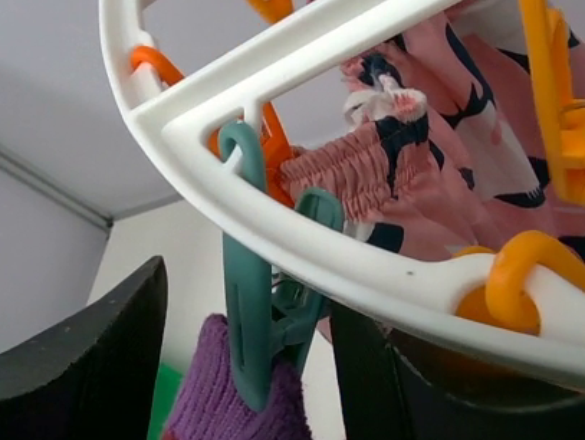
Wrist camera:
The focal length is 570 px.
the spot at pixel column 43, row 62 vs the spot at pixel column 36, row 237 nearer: The spot at pixel column 43, row 62.
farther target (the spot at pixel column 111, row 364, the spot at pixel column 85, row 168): The spot at pixel column 85, row 168.
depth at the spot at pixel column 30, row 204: 40 in.
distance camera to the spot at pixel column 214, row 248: 34 in.
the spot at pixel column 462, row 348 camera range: 3 in.
